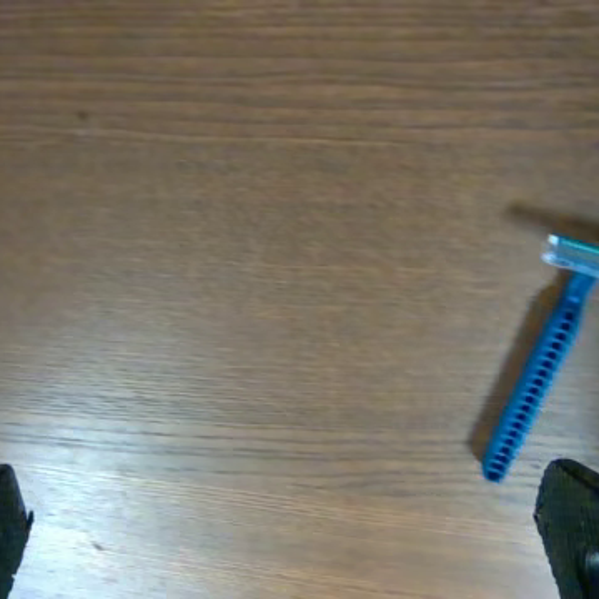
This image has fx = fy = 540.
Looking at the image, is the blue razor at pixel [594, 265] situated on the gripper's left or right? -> Right.
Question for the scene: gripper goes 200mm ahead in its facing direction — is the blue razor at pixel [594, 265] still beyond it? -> Nope.
